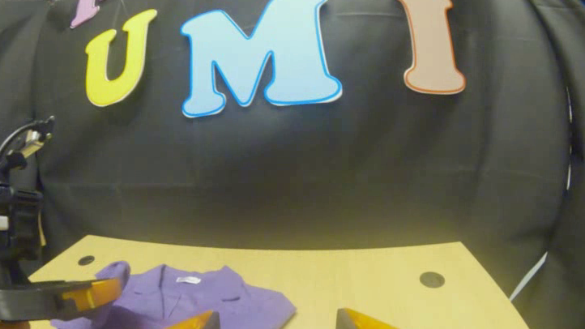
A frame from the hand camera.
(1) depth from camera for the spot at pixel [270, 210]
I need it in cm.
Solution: About 55.5 cm.
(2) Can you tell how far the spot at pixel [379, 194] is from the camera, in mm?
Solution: 518 mm, roughly.
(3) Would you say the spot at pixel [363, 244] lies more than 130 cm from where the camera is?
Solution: no
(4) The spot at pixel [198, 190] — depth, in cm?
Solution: About 57.0 cm.
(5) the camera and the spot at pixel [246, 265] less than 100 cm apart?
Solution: yes
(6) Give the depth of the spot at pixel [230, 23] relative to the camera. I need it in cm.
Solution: 49.0 cm.
